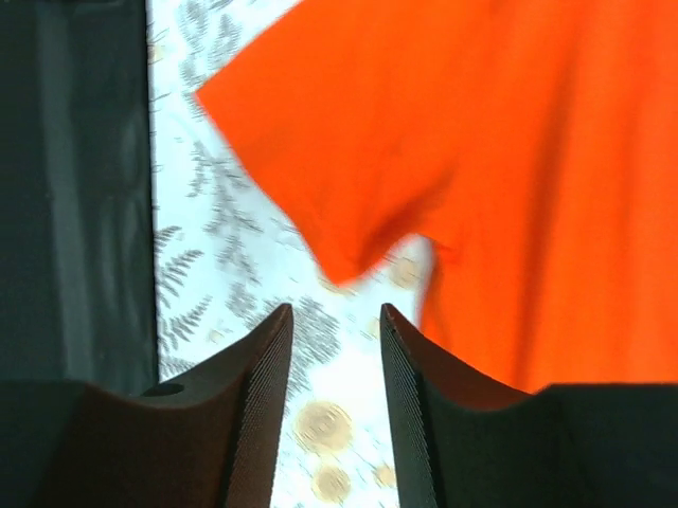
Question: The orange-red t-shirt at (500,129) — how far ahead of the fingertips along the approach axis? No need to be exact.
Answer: Around 12 cm

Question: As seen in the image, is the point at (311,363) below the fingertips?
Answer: Yes

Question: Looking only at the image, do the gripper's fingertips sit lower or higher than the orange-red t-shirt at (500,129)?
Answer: Lower

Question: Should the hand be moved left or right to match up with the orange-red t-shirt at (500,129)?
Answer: Right

